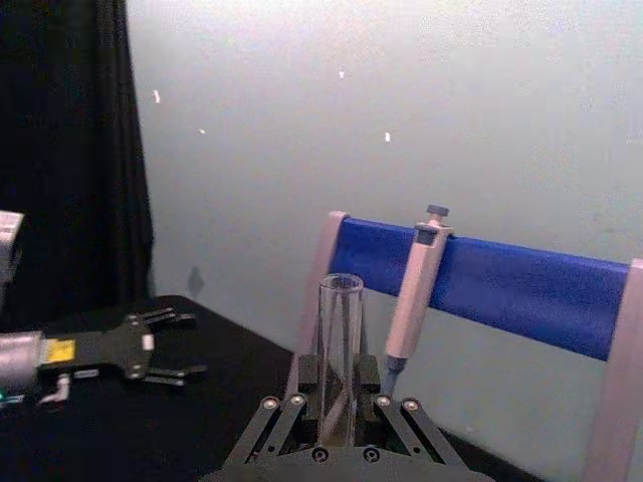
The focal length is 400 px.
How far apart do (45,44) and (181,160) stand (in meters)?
0.370

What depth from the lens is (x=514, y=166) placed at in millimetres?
409

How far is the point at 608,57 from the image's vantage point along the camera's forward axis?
0.345 meters

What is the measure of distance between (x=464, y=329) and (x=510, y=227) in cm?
13.4

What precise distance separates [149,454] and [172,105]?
68.4 centimetres

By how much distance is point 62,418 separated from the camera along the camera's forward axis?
49.0 centimetres

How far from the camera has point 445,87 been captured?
446mm

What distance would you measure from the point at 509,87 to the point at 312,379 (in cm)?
38.5

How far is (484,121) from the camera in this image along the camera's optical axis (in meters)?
0.422

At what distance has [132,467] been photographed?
41.7cm

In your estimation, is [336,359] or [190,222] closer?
[336,359]

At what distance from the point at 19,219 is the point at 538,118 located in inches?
18.40

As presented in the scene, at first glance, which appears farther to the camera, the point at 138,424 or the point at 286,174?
the point at 286,174

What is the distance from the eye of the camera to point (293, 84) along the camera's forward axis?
1.984 feet

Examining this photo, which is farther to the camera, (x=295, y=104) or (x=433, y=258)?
(x=295, y=104)

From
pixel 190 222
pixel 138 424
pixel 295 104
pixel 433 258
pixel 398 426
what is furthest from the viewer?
pixel 190 222

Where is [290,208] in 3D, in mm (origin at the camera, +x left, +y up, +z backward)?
(46, 54, -649)

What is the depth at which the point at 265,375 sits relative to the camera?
605 mm

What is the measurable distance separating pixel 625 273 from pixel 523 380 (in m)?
0.213

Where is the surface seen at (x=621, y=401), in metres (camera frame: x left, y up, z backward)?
(-0.196, -0.104, -0.254)

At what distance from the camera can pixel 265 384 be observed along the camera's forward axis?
22.85 inches

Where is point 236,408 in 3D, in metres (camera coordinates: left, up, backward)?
(0.109, -0.222, -0.522)

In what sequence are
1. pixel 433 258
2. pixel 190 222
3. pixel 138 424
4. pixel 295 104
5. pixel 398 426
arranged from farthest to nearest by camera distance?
pixel 190 222 > pixel 295 104 > pixel 138 424 > pixel 433 258 > pixel 398 426
